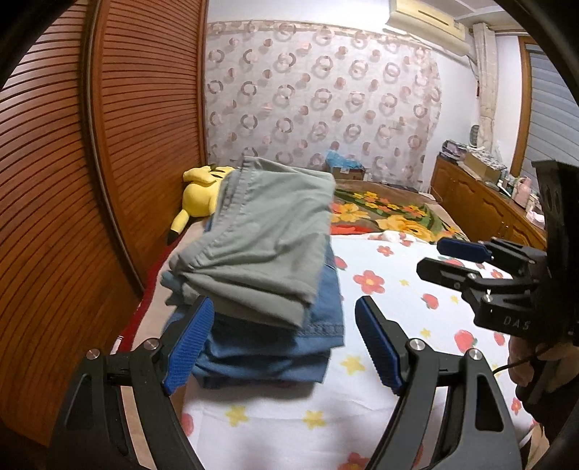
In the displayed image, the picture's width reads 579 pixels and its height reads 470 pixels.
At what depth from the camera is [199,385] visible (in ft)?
0.599

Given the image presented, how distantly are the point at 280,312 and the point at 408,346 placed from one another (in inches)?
3.71

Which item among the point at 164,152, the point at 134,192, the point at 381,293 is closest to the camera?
the point at 381,293

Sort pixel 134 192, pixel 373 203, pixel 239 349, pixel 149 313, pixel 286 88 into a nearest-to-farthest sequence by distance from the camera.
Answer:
pixel 239 349, pixel 149 313, pixel 134 192, pixel 373 203, pixel 286 88

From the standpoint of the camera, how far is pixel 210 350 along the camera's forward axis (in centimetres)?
15.9

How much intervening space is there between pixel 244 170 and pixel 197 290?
0.163m

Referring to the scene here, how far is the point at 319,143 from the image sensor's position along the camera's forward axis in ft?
5.900

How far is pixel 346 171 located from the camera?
1708mm

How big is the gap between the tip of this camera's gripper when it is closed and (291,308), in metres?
0.021

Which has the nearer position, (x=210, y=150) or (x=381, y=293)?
(x=381, y=293)

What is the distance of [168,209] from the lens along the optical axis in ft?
2.554

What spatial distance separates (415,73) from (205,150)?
6.157ft

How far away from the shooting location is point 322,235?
0.654ft

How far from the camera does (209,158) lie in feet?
6.361

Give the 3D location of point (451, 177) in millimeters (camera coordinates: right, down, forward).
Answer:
(1491, -578, 1509)

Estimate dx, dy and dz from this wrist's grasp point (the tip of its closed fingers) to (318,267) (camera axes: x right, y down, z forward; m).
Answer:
(0.027, -0.015, 0.040)

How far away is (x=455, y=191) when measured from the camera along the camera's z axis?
1473 mm

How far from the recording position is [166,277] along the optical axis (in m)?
0.182

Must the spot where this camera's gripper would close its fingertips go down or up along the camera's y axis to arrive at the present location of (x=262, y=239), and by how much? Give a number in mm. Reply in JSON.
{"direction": "up", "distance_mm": 37}

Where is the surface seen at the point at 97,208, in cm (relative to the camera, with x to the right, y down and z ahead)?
(-48.4, -8.9, 42.9)

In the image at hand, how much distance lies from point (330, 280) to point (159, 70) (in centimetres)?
82.4

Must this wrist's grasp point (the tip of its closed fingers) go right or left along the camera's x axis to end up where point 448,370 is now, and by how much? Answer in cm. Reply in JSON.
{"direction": "right", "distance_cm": 5.8}

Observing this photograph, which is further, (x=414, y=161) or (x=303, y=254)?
(x=414, y=161)

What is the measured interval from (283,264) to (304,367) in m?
0.096

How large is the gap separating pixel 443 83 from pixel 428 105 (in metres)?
0.337

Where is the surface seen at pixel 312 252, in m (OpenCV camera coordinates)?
(0.024, 0.008, 0.183)

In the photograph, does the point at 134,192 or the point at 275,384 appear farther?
the point at 134,192
